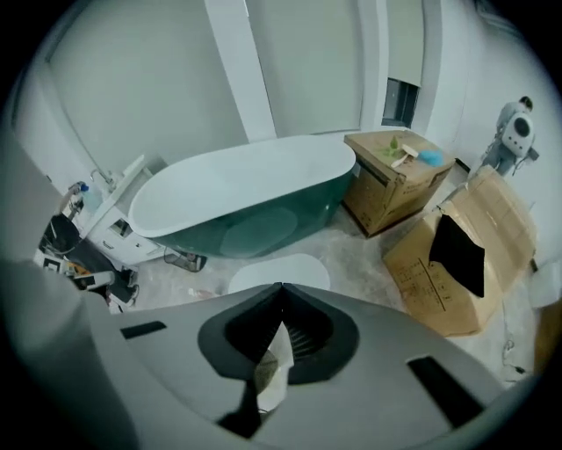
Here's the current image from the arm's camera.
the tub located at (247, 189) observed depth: 42 inches
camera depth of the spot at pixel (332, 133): 44 inches
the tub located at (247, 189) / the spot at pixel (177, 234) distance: 28 inches
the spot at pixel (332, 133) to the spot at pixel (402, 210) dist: 37 inches
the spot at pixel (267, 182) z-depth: 43 inches
